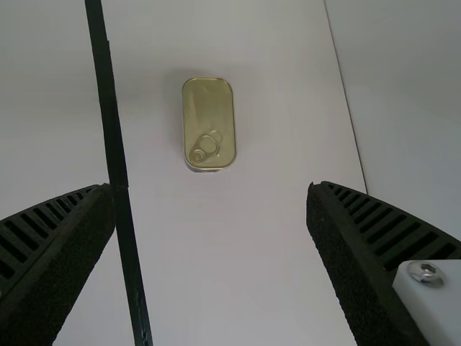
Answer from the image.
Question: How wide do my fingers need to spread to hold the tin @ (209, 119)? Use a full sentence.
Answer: The true width of the tin @ (209, 119) is 0.054 m.

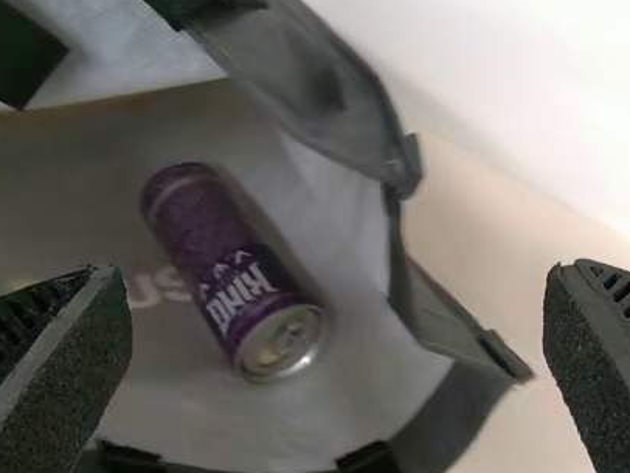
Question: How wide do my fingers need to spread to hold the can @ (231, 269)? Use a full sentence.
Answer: The true width of the can @ (231, 269) is 0.051 m.

